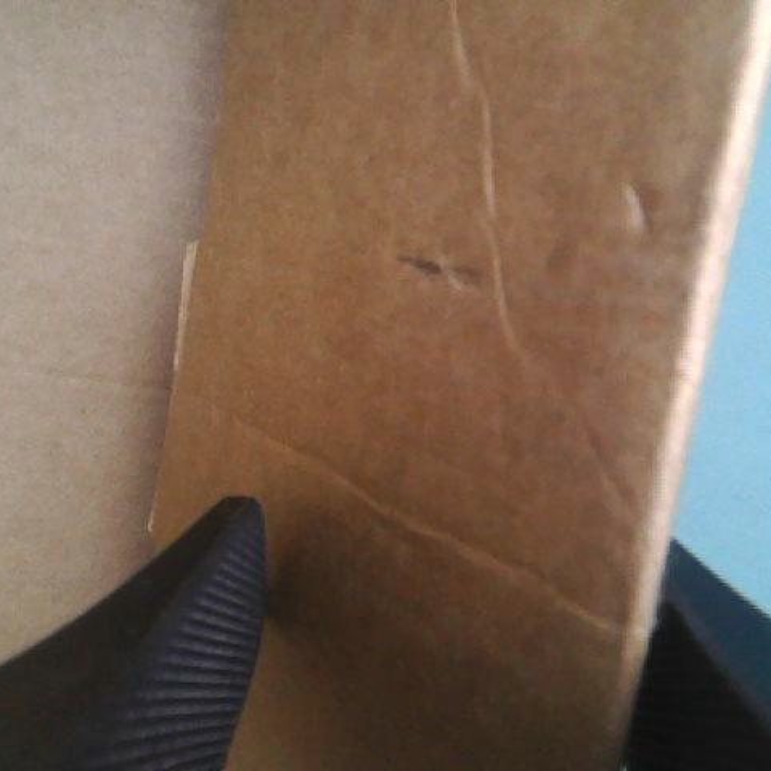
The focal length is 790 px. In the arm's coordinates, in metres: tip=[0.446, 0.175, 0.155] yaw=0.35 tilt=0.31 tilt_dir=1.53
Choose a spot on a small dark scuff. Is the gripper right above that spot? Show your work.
Small dark scuff: at (439, 265)
Where the gripper would land: (429, 556)
Error right in the image ≈ -0.002 m
Error up in the image ≈ 0.044 m
Image right, in the arm's axes = (cos(yaw), sin(yaw)) = (cos(0.35), sin(0.35)) = (0.939, 0.343)
Image up, in the arm's axes = (-sin(yaw), cos(yaw)) = (-0.343, 0.939)
Move = error right × image right + error up × image up = -0.002 × (0.939, 0.343) + 0.044 × (-0.343, 0.939) = (-0.017, 0.041) m
New position = tip + move = (0.446, 0.175) + (-0.017, 0.041) = (0.429, 0.216) m
Distance to move = √((-0.017)² + 0.041²) = 0.044 m
Lined up (within 0.02 m)? 0.044 ≥ 0.02, so no
